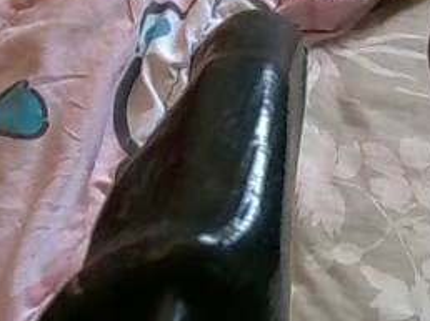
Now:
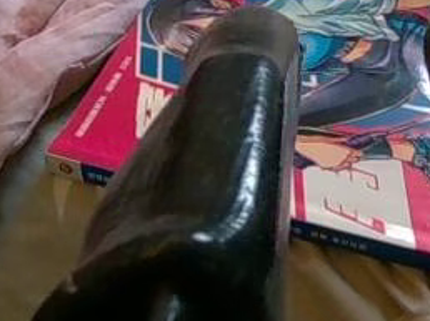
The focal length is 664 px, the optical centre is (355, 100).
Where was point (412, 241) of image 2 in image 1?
out of view
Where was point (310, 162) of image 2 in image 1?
out of view
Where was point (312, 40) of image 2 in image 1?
out of view
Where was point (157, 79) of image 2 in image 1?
out of view
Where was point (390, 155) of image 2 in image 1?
out of view
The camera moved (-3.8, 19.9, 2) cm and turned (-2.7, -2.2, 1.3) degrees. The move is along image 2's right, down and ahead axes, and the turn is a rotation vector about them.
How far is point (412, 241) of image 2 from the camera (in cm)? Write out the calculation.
Same point in image 1: out of view, so can't triangulate
Depth by eye ≈ 25.2 cm
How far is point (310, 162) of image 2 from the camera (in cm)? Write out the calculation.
Same point in image 1: out of view, so can't triangulate
Depth by eye ≈ 27.5 cm
